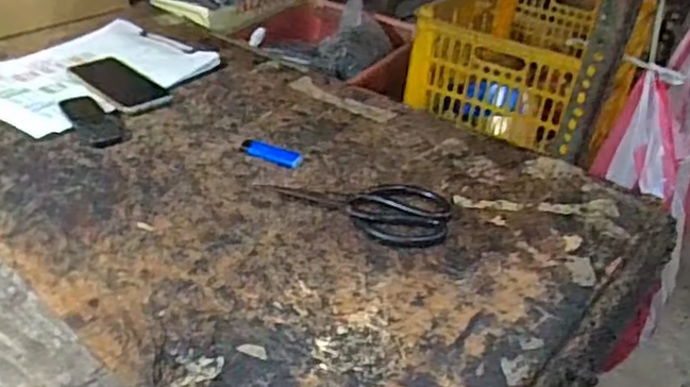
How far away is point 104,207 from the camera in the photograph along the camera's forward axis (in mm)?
744

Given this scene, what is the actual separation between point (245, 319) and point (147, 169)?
283 millimetres

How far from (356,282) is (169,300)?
0.175 metres

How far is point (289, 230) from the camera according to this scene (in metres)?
0.726

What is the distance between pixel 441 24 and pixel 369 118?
194 millimetres

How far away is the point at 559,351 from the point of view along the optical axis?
60.0 cm

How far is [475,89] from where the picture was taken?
1028 millimetres

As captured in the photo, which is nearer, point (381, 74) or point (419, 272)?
point (419, 272)

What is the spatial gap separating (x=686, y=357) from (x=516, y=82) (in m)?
1.064

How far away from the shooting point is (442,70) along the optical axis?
103.1cm

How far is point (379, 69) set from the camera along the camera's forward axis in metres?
1.229

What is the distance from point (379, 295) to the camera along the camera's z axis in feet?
2.104

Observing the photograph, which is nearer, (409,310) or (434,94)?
(409,310)

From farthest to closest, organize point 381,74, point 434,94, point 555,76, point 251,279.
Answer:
point 381,74, point 434,94, point 555,76, point 251,279

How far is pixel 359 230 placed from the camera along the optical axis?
72.9 centimetres

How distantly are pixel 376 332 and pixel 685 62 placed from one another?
2.370 ft

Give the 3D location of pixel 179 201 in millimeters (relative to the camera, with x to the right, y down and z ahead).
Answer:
(-183, 9, 762)

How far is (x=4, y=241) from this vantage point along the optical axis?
686 millimetres

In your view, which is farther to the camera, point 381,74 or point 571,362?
point 381,74

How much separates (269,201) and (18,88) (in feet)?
1.367

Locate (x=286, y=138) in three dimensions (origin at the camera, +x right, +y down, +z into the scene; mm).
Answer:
(-76, -71, 892)

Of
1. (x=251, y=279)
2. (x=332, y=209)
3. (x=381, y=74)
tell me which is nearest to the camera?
(x=251, y=279)

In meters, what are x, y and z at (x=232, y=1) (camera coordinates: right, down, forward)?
(-0.219, -0.374, 1.347)
